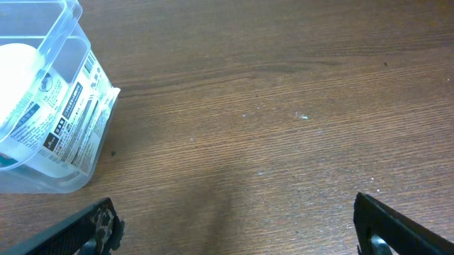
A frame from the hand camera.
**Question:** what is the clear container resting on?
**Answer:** the wooden surface

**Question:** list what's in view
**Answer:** A clear plastic container with a printed label and something white inside, a wooden surface, and two dark gripper fingers.

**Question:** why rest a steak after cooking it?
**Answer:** so it keeps its juices when cut

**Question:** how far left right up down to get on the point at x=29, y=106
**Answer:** left by 11.7 centimeters, then up by 2.6 centimeters

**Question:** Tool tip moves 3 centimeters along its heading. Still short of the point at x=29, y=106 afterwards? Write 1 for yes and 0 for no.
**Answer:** 1

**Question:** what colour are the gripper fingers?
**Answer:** The gripper fingers are black.

